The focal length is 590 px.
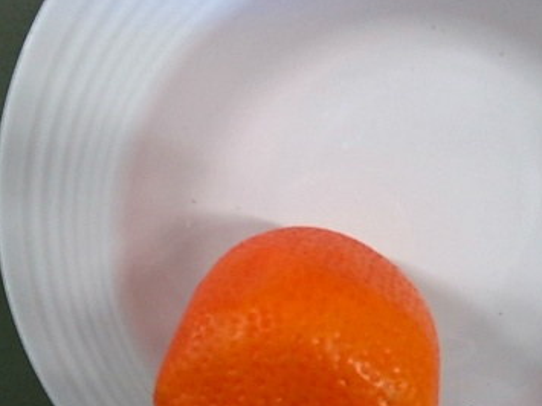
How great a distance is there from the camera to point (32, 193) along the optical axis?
16.2 cm

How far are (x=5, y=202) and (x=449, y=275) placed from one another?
0.125 m

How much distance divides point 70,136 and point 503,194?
11.9 cm

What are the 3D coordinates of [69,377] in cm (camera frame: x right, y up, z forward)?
(-5.7, -5.0, 17.0)

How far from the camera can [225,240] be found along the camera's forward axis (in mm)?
179

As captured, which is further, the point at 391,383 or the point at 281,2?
the point at 281,2

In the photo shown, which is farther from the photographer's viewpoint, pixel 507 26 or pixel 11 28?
pixel 11 28

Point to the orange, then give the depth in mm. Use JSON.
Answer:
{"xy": [298, 382], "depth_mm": 114}

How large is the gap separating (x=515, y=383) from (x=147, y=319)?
116 mm

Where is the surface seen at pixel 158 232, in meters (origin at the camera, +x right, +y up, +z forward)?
(-0.031, -0.009, 0.172)

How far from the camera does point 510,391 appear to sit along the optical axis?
0.177m

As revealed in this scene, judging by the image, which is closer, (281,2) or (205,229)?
(281,2)

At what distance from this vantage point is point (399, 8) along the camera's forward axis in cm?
15.6

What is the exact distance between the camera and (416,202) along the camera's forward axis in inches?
6.80

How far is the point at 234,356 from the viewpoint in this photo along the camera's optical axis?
0.381 ft

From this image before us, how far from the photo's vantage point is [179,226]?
17.4 centimetres

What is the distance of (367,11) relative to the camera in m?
0.157

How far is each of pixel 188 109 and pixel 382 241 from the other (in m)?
0.067
